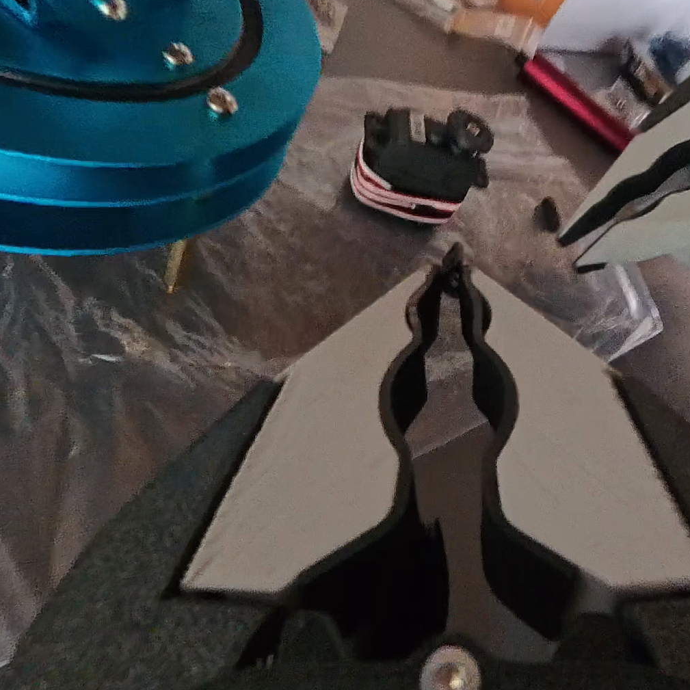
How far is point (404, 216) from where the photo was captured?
23.2cm

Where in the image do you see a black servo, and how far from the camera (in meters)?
(419,164), 0.212 meters

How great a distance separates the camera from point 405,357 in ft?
0.328

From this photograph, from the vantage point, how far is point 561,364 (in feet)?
0.305

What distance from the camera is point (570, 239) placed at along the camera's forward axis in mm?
252

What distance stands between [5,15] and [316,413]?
3.68 inches

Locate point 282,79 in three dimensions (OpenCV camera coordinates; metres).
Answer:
(-0.014, -0.065, 0.138)

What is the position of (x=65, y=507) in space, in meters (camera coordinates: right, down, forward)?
(-0.064, 0.038, 0.152)

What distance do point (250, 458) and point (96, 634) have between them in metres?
0.026

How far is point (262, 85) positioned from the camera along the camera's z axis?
0.134 m

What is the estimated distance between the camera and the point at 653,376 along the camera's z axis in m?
0.257

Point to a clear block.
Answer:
(618, 321)

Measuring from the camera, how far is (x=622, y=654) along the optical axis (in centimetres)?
5.4

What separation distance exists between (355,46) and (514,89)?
0.377 ft

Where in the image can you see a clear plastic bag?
(243,291)

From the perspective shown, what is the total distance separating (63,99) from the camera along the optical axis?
111 millimetres
